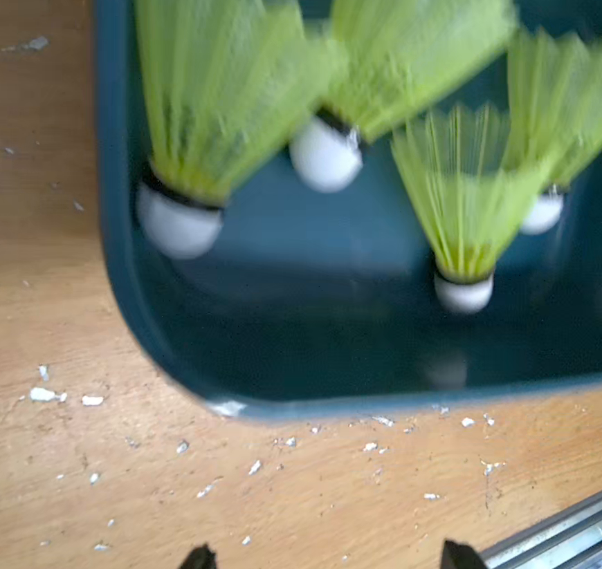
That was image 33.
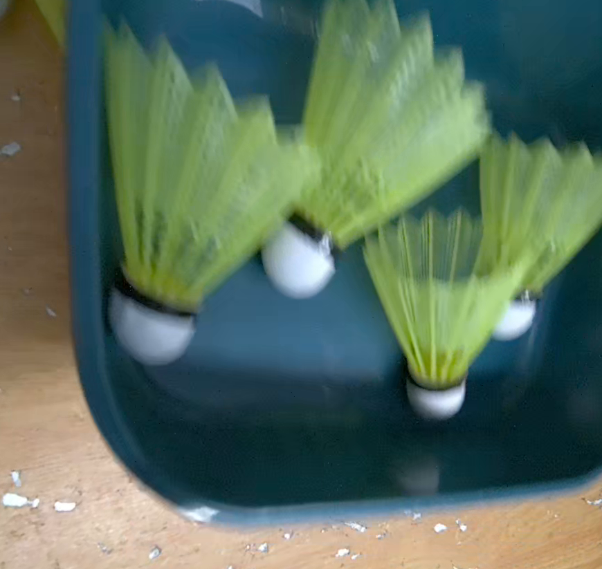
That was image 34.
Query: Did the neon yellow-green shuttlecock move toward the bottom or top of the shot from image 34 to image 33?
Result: Top
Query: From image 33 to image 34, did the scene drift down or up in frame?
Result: Down
